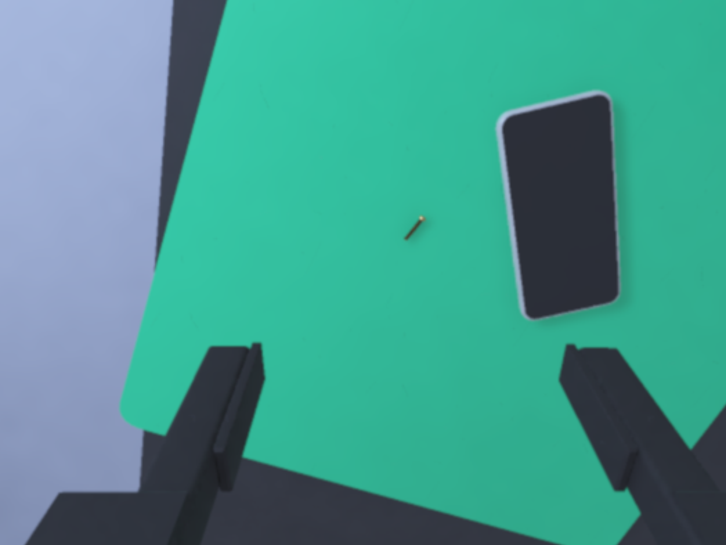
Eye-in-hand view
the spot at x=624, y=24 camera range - 303 mm
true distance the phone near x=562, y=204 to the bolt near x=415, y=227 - 96 mm
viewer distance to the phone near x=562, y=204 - 335 mm
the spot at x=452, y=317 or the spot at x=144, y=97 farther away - the spot at x=144, y=97
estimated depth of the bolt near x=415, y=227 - 344 mm
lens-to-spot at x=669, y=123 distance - 325 mm
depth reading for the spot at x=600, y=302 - 362 mm
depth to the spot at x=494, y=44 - 306 mm
